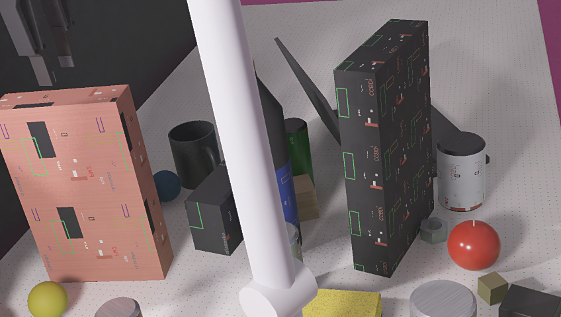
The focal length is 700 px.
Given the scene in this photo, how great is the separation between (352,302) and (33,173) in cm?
47.9

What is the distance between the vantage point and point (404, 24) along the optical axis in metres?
0.976

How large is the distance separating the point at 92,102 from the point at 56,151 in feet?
0.325

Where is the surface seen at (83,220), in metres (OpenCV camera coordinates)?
(-0.288, 0.090, 1.025)

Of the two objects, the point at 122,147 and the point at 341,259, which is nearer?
the point at 122,147

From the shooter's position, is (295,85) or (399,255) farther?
(295,85)

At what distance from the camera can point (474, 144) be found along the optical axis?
3.521 feet

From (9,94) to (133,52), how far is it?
2.327 ft

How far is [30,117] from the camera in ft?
3.103

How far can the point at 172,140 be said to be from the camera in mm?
1247

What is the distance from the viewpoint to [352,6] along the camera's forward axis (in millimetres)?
2079

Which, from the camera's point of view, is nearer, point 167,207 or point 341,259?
point 341,259

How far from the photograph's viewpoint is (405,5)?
6.627 feet

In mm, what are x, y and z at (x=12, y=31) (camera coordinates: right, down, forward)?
(-291, -138, 764)

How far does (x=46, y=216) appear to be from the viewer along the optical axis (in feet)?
3.378

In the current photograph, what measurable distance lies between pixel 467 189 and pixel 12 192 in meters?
0.783

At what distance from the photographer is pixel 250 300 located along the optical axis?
28.14 inches
